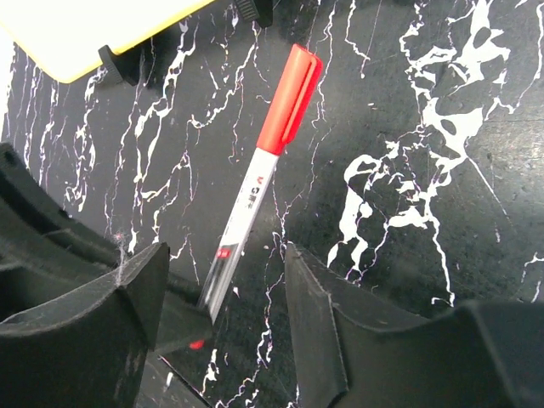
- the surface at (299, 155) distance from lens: 9.4 inches
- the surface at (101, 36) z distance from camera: 11.8 inches
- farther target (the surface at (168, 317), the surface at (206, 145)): The surface at (206, 145)
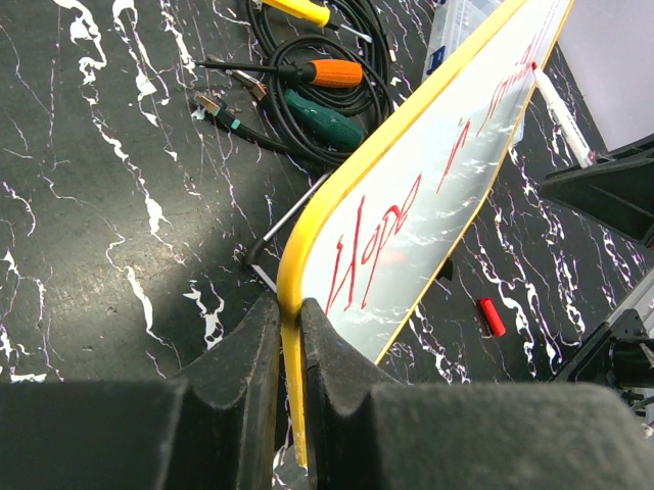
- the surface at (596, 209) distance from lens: 13.6 inches
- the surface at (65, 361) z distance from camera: 11.0 inches
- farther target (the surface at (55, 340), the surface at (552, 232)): The surface at (552, 232)
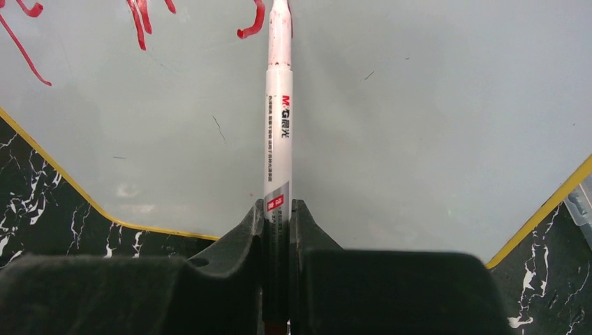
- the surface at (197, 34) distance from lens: 5.2 inches
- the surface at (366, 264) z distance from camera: 1.3 inches
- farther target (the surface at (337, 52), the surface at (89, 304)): The surface at (337, 52)
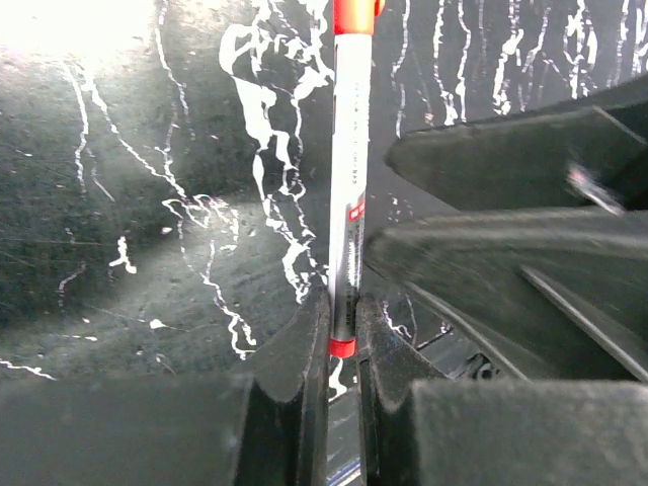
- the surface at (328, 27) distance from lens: 8.1 inches
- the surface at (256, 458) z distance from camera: 1.5 inches
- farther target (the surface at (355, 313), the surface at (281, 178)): The surface at (281, 178)
